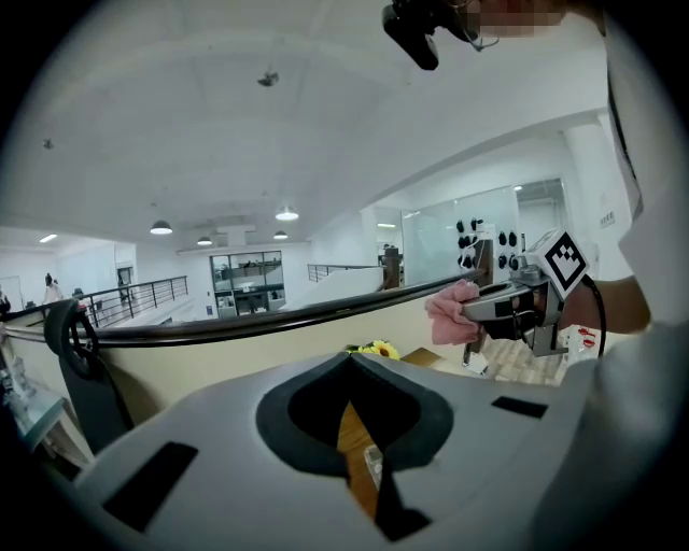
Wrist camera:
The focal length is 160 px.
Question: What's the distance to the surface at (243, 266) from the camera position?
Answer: It's roughly 5.82 m from the lens.

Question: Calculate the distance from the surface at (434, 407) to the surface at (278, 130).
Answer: Looks like 3.41 m.

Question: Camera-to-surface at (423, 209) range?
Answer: 3.77 m from the camera.

